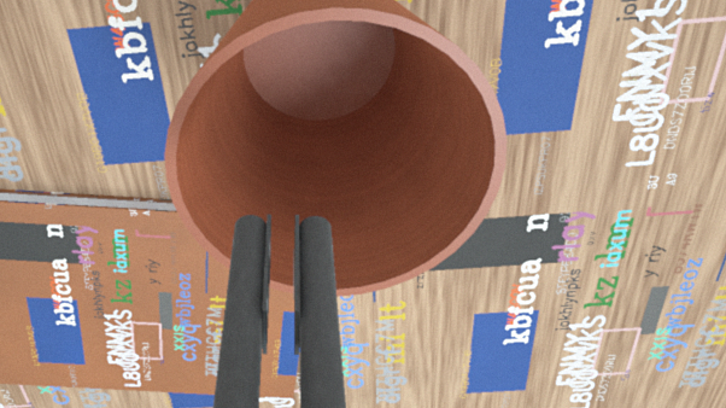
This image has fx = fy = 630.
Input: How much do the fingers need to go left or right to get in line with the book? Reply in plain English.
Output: About 97 mm left, I think.
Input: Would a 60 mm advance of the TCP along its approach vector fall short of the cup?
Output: Yes.
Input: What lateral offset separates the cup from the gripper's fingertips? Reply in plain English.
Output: That's 21 mm right.
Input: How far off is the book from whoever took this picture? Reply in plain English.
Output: 301 mm from the camera.
